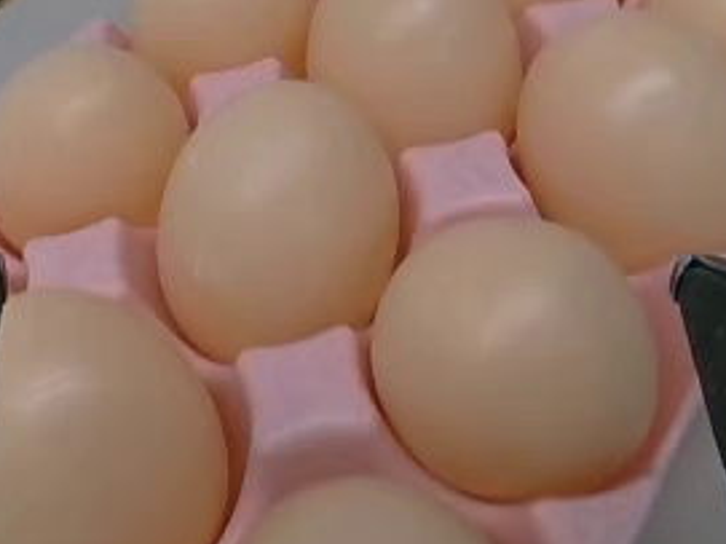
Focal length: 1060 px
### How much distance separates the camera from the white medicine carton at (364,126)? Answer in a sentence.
This photo doesn't show any white medicine carton.

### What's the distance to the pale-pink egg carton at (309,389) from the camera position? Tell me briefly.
Approximately 14.4 centimeters.

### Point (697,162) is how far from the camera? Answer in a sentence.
I'd estimate 15.7 centimeters.

